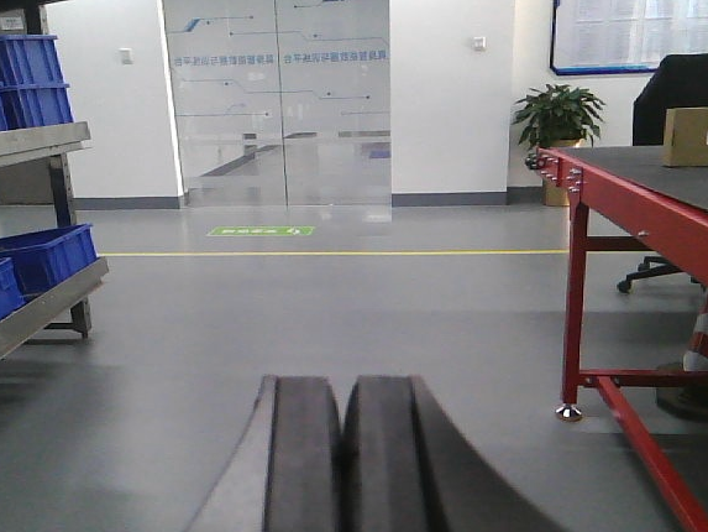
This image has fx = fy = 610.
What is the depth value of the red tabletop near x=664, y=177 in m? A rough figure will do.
~1.5 meters
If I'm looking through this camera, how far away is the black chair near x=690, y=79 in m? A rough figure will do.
~2.9 meters
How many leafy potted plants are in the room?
One
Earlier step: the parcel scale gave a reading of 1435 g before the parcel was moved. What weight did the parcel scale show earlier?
1435 g
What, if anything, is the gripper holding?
The gripper isn't holding anything.
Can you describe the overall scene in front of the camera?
It is a bright indoor workspace with a smooth grey floor and white walls, with glass doors at the back. Shelving with blue bins stands on the left, and a red-framed table with a box on it is on the right. A potted plant stands near the back wall.
